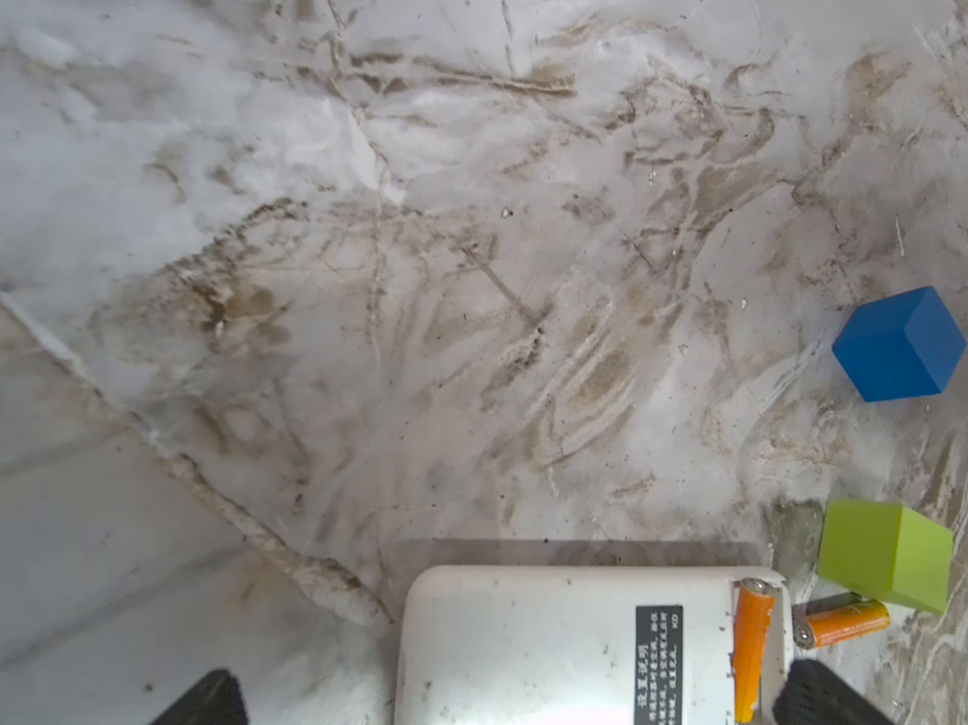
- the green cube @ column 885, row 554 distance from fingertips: 6.7 inches
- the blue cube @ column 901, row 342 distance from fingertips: 8.0 inches
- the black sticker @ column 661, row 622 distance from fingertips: 3.4 inches
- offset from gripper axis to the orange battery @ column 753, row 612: right by 3.1 inches; down by 2.0 inches
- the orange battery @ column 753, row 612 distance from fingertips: 4.5 inches
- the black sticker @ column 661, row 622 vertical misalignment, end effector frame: down by 1.8 inches
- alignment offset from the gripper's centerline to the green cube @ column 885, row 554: right by 5.3 inches; down by 2.0 inches
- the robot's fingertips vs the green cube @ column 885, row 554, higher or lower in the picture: lower
